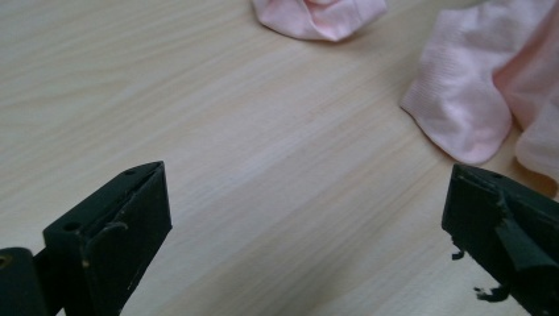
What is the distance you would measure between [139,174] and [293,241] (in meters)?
0.08

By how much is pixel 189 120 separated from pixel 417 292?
15.1 centimetres

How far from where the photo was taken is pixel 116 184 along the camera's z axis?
75 millimetres

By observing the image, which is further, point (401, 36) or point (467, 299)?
point (401, 36)

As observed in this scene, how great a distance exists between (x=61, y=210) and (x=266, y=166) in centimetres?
10.5

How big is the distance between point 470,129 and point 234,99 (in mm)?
146

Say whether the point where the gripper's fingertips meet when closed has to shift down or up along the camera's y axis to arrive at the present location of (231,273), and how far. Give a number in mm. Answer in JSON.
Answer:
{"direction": "down", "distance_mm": 45}

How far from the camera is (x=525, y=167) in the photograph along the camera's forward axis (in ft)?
0.55

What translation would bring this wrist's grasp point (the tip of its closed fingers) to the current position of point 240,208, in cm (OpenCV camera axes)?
(-3.0, 1.8, 3.3)

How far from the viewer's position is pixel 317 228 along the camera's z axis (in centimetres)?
14.4

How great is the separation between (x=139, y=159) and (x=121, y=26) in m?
0.12

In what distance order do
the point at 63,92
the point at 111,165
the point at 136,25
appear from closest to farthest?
the point at 111,165, the point at 63,92, the point at 136,25

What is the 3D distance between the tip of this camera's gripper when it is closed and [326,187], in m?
0.05

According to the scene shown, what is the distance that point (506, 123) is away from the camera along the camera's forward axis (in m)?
0.18

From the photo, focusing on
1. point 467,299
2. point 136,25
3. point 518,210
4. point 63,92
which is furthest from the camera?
point 136,25

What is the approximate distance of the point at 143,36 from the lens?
0.21 metres

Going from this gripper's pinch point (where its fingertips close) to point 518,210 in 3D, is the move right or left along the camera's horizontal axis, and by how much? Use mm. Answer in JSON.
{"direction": "right", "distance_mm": 44}

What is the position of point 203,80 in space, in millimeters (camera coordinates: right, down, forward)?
(-50, -51, 189)

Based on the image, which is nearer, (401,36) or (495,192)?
(495,192)

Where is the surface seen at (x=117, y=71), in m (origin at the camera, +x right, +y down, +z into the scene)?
(-0.107, -0.058, 0.189)

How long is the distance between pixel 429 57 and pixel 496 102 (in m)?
0.05

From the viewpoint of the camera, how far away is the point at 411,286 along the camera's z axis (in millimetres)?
133

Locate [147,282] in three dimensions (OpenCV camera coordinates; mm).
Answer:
(-59, 56, 127)

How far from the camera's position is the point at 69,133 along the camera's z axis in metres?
0.16

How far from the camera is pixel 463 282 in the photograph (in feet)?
0.44

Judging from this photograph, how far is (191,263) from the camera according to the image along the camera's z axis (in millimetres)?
132

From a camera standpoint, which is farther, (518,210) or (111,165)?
(111,165)
